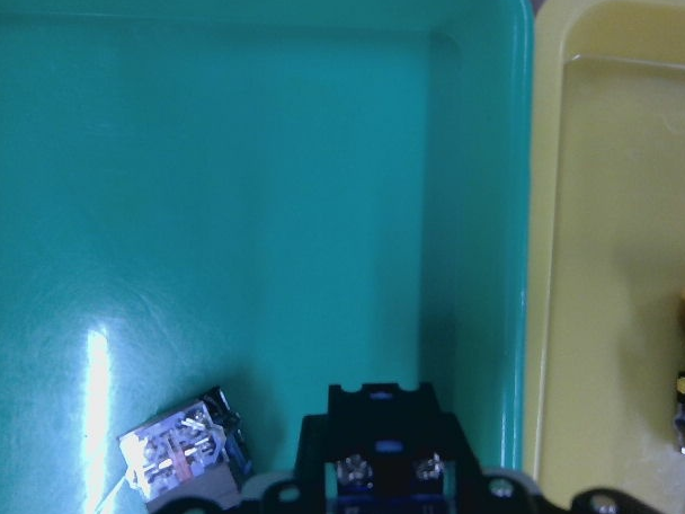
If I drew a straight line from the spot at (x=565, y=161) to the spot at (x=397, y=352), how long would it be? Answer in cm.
10.9

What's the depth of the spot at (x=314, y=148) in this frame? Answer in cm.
21.6

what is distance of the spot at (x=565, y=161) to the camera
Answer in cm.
22.6

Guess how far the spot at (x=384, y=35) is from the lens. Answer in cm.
21.8

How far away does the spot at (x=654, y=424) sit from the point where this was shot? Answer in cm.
22.7

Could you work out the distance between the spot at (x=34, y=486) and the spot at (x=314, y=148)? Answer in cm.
17.6

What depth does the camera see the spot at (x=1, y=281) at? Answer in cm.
20.8

